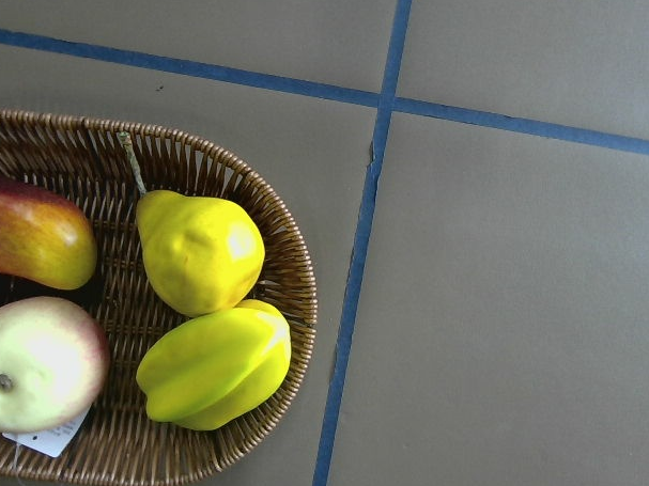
<question>Straight-line distance, the ridged yellow starfruit near (214,363) to the brown wicker basket near (295,275)? Measure in inches.</question>
<answer>2.9 in</answer>
<question>Straight-line distance, the surface at (443,421) to the surface at (160,76)? Measure in inches.</question>
<answer>12.6 in</answer>
<question>Straight-line distance, the surface at (576,127) to the surface at (592,138)? Measure in inches.</question>
<answer>0.5 in</answer>
<question>Straight-line distance, the surface at (647,185) to the surface at (552,172)? Measure in inches.</question>
<answer>2.8 in</answer>
<question>What is the depth value of the ridged yellow starfruit near (214,363)? Measure in inches.</question>
<answer>11.0 in</answer>
<question>At what distance from the camera does the brown wicker basket near (295,275) appear? Measure in inches.</question>
<answer>12.5 in</answer>
<question>Where along the depth axis is the surface at (552,172), counting from the camera? Measure in inches.</question>
<answer>13.9 in</answer>
<question>camera to the surface at (160,76) distance pls
Measure in inches.</question>
<answer>13.6 in</answer>
